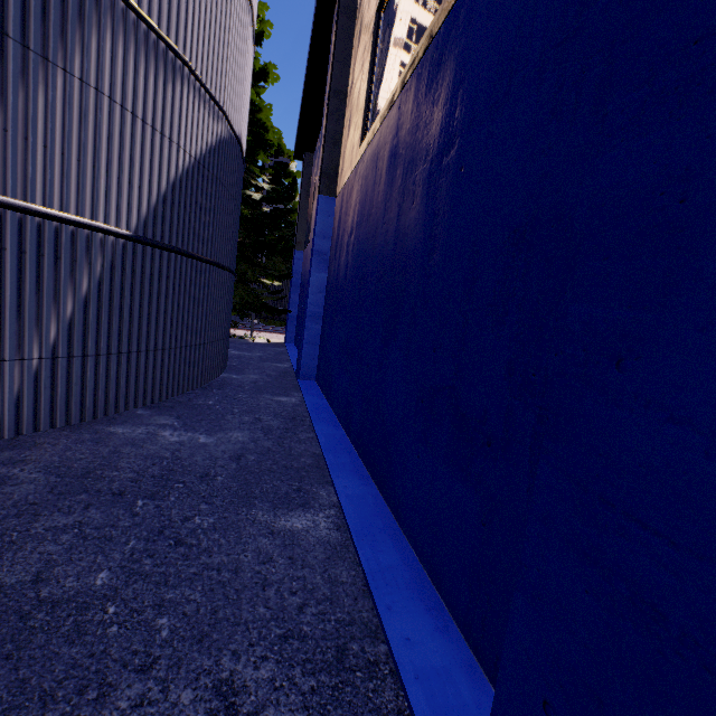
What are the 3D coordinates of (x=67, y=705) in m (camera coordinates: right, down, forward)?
(-1.41, 1.68, 1.73)

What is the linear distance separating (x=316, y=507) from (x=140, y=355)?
4.28 m

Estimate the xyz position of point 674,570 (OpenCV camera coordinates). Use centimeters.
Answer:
(70, 47, 79)

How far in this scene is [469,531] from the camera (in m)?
2.38

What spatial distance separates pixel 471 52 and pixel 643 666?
3915mm

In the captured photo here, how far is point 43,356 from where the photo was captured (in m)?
4.64

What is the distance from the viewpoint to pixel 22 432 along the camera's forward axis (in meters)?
4.57

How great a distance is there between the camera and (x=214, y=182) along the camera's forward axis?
7512mm

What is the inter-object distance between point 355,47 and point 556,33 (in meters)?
9.09

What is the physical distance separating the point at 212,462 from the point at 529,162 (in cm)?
443

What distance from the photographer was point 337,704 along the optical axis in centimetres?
189

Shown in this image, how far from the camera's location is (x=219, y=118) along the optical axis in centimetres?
739

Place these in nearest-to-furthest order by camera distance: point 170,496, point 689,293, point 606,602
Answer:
point 689,293
point 606,602
point 170,496

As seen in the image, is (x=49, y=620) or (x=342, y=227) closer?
(x=49, y=620)

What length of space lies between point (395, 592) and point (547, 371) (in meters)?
1.98

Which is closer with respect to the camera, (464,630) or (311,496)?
(464,630)

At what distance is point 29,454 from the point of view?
161 inches

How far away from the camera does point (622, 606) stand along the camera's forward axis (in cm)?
89

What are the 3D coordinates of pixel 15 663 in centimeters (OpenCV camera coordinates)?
(-181, 161, 189)

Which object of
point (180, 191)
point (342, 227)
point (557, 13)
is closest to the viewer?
point (557, 13)

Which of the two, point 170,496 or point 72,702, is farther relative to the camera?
point 170,496

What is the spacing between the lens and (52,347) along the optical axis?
4.71m

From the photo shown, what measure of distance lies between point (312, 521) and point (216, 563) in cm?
96
